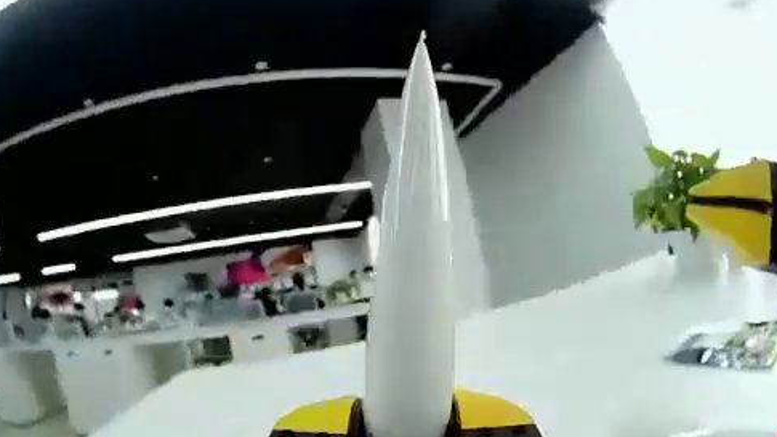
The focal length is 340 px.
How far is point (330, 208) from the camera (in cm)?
559.0
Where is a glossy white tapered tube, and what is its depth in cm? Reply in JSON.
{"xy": [410, 301], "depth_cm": 8.5}
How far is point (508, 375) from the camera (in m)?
0.431
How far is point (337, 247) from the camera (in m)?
5.473
